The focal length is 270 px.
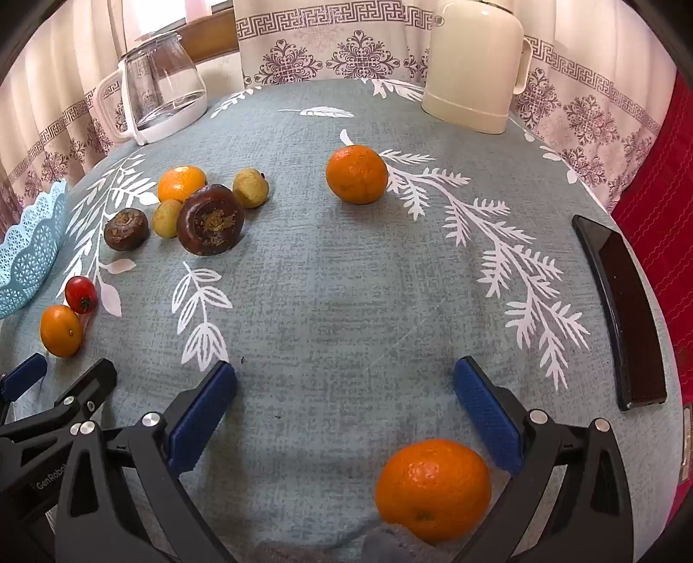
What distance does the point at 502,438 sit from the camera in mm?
63

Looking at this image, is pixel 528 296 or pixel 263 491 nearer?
pixel 263 491

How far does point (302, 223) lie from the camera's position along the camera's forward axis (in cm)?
16.1

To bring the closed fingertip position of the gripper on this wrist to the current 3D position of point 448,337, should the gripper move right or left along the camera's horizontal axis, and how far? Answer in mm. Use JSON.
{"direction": "right", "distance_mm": 47}

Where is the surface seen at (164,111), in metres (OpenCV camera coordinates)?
(-0.307, -0.297, 0.304)

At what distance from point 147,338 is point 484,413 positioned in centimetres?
16.5

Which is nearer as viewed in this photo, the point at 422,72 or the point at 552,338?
the point at 552,338

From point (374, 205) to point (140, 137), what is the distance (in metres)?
0.437

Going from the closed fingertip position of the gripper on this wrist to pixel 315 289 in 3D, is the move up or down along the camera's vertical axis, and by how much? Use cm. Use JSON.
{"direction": "up", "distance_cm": 3.4}

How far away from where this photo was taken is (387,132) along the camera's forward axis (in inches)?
9.17

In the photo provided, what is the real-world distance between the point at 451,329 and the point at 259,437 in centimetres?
9.8

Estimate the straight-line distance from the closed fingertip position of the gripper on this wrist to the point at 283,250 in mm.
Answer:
70

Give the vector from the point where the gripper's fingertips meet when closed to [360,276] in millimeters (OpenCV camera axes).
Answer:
(7, -41, 7)

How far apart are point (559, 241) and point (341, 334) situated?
0.575ft

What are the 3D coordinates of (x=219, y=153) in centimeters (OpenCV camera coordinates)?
(-13.0, -13.8, 23.1)

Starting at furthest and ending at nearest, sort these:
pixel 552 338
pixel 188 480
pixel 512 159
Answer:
pixel 512 159, pixel 552 338, pixel 188 480

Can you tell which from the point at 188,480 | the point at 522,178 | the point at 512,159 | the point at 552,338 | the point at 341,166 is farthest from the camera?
the point at 512,159

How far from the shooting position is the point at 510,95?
0.227m

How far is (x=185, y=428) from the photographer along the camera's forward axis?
0.063 metres

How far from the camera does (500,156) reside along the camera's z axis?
22.0cm

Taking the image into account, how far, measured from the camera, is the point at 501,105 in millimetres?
235

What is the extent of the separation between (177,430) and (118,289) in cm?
14.1

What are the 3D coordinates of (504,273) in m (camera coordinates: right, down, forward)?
(0.092, -0.007, 0.134)

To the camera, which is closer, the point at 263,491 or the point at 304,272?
the point at 263,491

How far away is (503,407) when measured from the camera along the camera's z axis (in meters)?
0.069

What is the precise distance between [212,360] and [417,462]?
0.098 m

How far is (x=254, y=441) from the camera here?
9.1 cm
